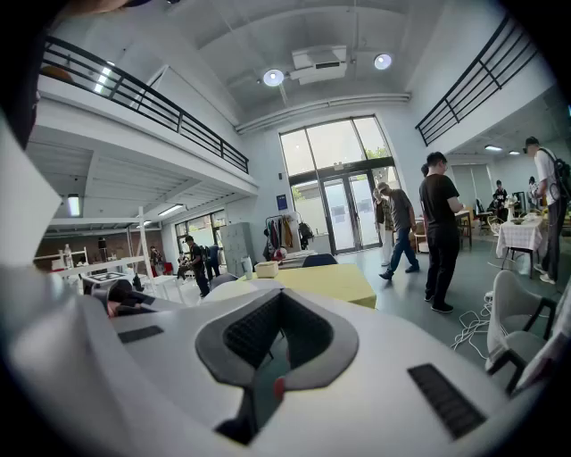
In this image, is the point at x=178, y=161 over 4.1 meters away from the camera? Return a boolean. False
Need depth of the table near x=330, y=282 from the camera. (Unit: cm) Roughly 90.5 centimeters.
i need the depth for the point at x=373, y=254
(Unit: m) Roughly 3.130 meters.
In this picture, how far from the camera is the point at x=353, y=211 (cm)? Roughly 376.6 centimeters.
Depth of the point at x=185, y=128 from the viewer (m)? Roughly 1.909 meters.
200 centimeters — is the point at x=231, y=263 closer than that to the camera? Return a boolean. False
